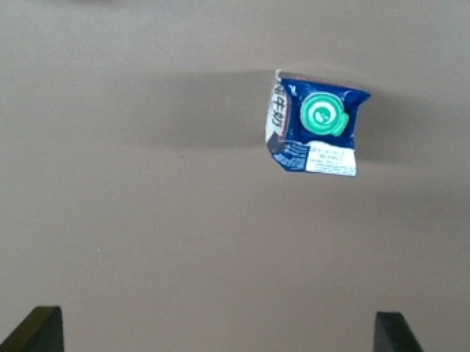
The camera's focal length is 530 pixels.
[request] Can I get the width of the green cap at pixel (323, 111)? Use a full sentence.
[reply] From the image, the width of the green cap at pixel (323, 111) is estimated at 0.038 m.
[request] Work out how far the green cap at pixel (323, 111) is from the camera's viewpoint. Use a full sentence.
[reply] From where the picture was taken, the green cap at pixel (323, 111) is about 0.453 m away.
